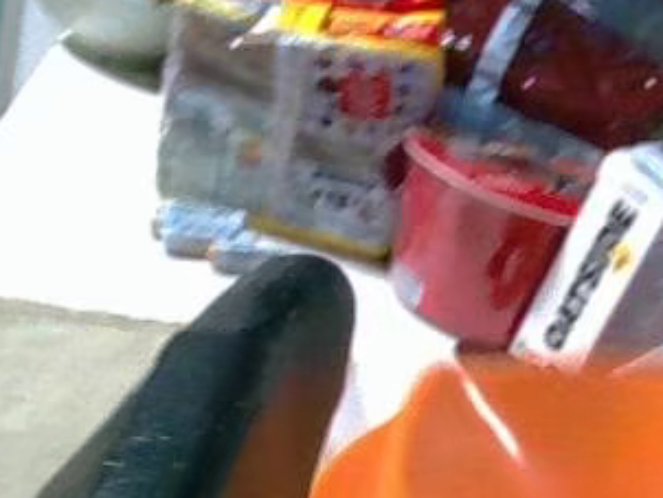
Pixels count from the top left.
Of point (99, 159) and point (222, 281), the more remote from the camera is point (99, 159).
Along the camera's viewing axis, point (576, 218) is 40.8 centimetres out.
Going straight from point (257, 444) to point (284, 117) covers 42.7 centimetres.
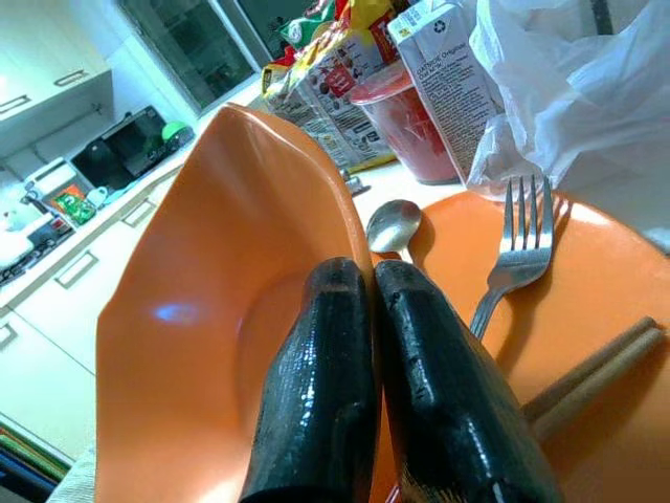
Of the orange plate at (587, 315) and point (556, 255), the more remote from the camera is point (556, 255).
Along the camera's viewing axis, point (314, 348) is 6.3 centimetres out.
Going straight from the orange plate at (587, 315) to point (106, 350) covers 24.6 centimetres.
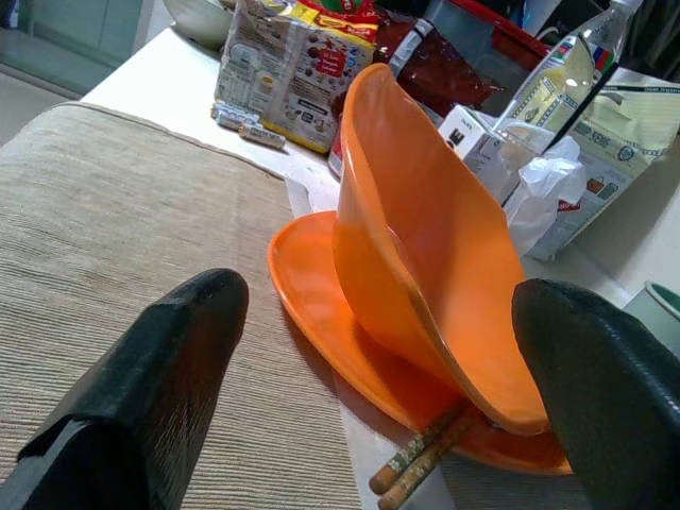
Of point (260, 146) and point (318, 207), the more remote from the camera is point (260, 146).
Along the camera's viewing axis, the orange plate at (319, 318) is 21.8 centimetres out.
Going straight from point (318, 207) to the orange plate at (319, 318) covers 16.9 centimetres.
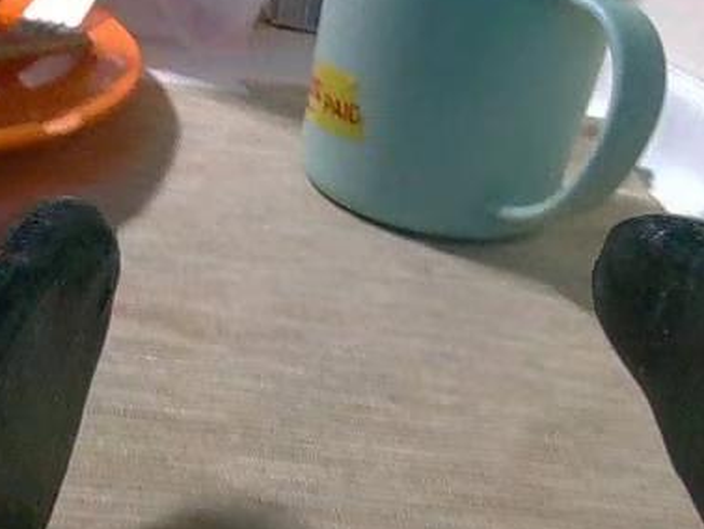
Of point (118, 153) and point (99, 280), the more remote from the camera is point (118, 153).
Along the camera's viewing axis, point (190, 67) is 29.7 centimetres out.
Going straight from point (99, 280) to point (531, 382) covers 9.2 centimetres.
